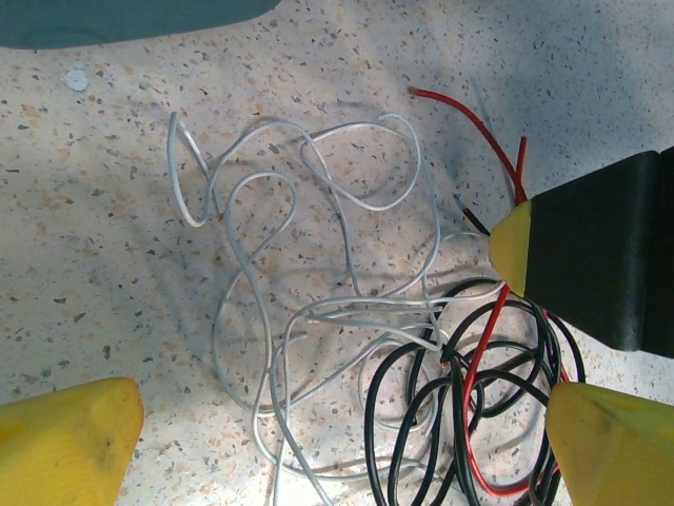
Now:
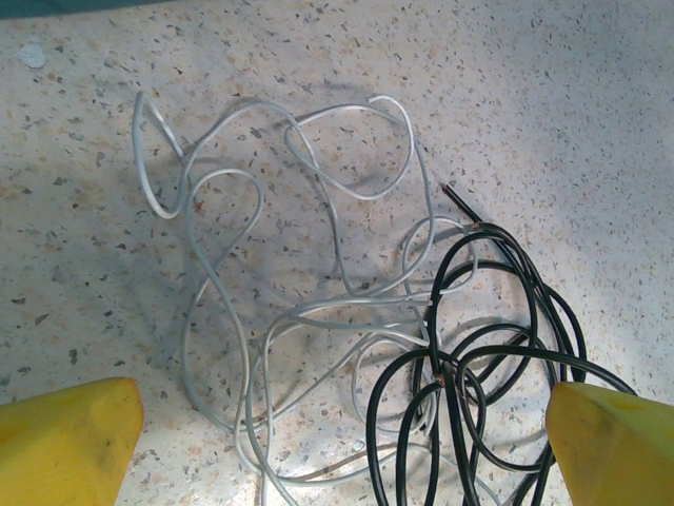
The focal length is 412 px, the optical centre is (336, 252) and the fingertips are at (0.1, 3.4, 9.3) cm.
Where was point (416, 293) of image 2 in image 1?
[422, 300]
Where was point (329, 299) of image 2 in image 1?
[342, 299]
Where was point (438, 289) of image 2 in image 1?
[444, 297]
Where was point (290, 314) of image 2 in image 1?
[306, 313]
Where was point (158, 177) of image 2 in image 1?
[185, 189]
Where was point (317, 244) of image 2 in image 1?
[329, 252]
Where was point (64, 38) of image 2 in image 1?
[104, 64]
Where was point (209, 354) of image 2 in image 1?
[228, 353]
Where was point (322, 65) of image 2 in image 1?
[336, 86]
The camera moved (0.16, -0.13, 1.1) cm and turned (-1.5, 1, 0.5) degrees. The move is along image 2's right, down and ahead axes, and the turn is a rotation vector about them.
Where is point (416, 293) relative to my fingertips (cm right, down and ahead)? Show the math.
Same point in image 1: (422, 300)
Lens distortion: small
Corrected for the turn = (422, 300) rotated by (1.5, -1, -0.5) degrees = (415, 288)
Parallax in y = 288 - 293 = -5 px, too small to triangulate
Depth: about 16.7 cm
Right of the camera = (x - centre x) * depth / focal length = (416 - 336) * 16.7 / 412 = 3.2 cm
Down from the camera = (y - centre y) * depth / focal length = (293 - 252) * 16.7 / 412 = 1.7 cm
Offset = (right, down, depth) - fingertips = (3.2, 1.7, 16.7) - (0.1, 3.4, 9.3) = (3.1, -1.7, 7.4) cm
Is that point where the fingertips would close? no
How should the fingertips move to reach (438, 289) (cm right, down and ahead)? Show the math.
Same point in image 1: (444, 297)
Lens distortion: small
Corrected for the turn = (444, 297) rotated by (1.5, -1, -0.5) degrees = (436, 285)
Parallax in y = 285 - 289 = -4 px, too small to triangulate
Depth: about 16.2 cm
Right of the camera = (x - centre x) * depth / focal length = (438 - 336) * 16.2 / 412 = 4.0 cm
Down from the camera = (y - centre y) * depth / focal length = (289 - 252) * 16.2 / 412 = 1.5 cm
Offset = (right, down, depth) - fingertips = (4.0, 1.5, 16.2) - (0.1, 3.4, 9.3) = (3.9, -1.9, 6.9) cm
Is that point where the fingertips would close? no
